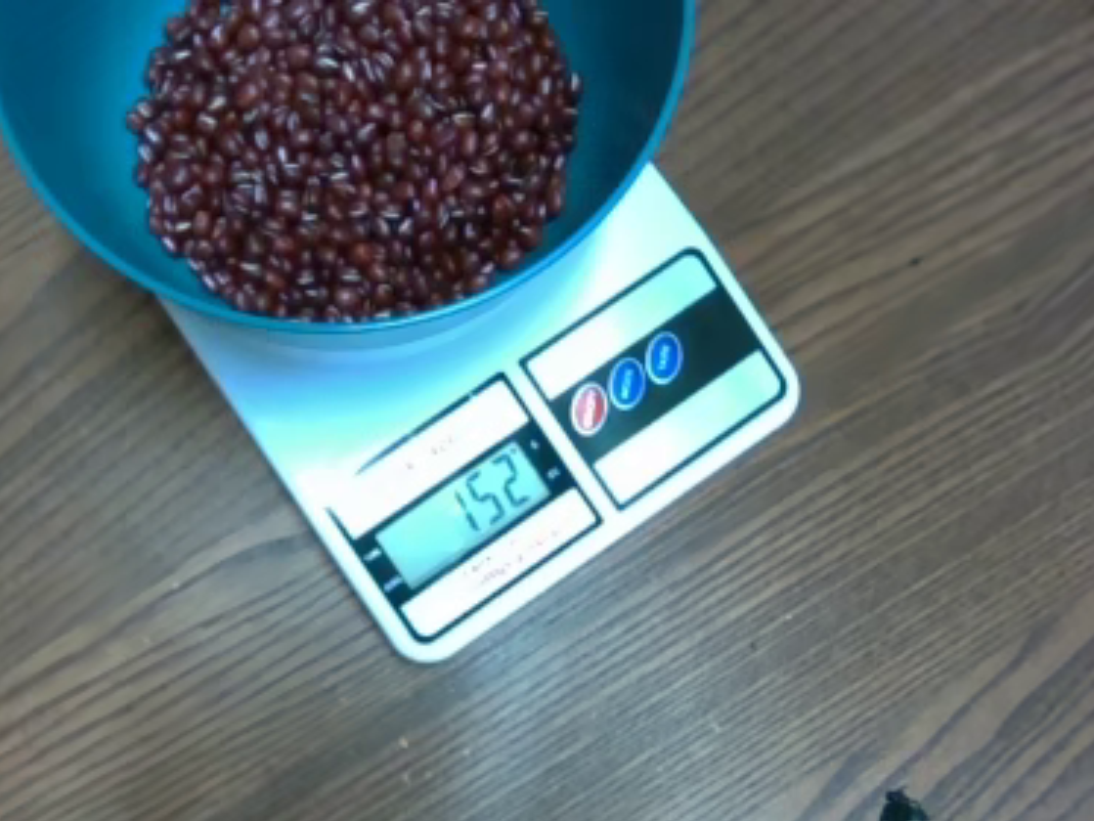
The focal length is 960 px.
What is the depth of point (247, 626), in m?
0.30
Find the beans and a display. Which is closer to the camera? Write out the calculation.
Beans: pixel (347, 148), depth ≈ 26.2 cm
Display: pixel (479, 502), depth ≈ 29.0 cm
Depths: 26.2 < 29.0
Closer to the camera: beans
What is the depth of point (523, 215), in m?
0.27
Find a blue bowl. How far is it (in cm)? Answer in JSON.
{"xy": [57, 118], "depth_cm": 24.2}
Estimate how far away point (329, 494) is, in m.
0.29
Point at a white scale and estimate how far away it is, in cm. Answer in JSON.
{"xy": [347, 411], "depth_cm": 28.9}
